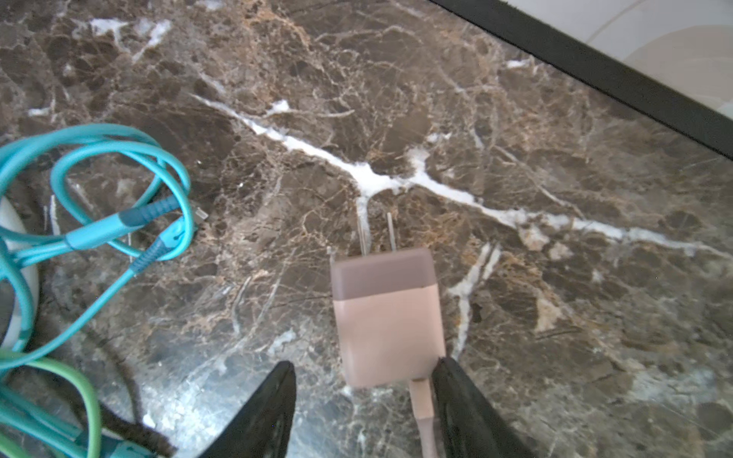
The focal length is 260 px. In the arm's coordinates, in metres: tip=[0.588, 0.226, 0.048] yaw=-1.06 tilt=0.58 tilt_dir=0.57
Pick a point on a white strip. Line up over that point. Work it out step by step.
White strip: at (372, 183)
Spot straight below the gripper: (364, 369)
Gap right in the picture ≈ 0.003 m
Gap up in the picture ≈ 0.074 m
Picture right, in the arm's axes = (cos(yaw), sin(yaw)) = (cos(-1.06), sin(-1.06)) = (0.489, -0.872)
Picture up, in the arm's axes = (-sin(yaw), cos(yaw)) = (0.872, 0.489)
Move = gap right × picture right + gap up × picture up = 0.003 × (0.489, -0.872) + 0.074 × (0.872, 0.489) = (0.066, 0.034) m
New position = tip + move = (0.588, 0.226) + (0.066, 0.034) = (0.654, 0.260) m
Length of the move = √(0.066² + 0.034²) = 0.074 m
Lined up before moving (within 0.02 m)? 0.074 ≥ 0.02, so no
